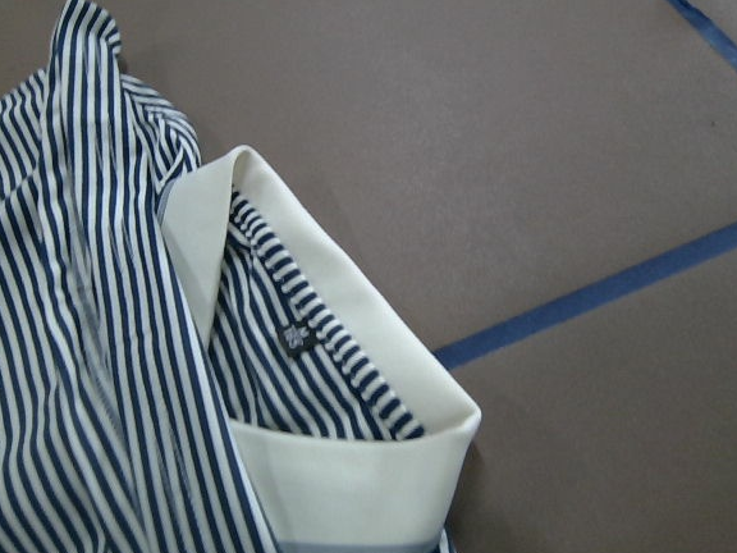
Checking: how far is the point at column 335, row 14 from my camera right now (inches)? Depth: 13.2 inches.
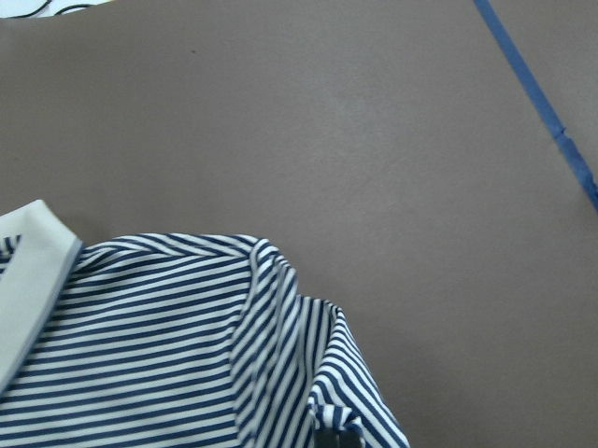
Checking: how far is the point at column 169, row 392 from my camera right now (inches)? Depth: 9.0 inches.
